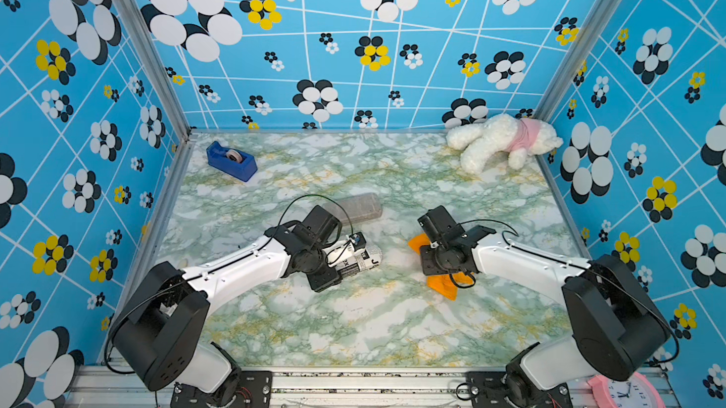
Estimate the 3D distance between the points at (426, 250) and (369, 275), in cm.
16.9
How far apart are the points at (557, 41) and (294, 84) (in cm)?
76.1
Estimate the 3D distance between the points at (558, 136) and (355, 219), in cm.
66.5
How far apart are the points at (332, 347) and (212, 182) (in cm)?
58.2
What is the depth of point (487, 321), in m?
0.841
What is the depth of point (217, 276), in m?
0.498
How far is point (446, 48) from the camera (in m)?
1.037
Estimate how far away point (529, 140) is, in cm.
107.6
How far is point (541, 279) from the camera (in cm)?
52.2
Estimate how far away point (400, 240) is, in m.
0.972
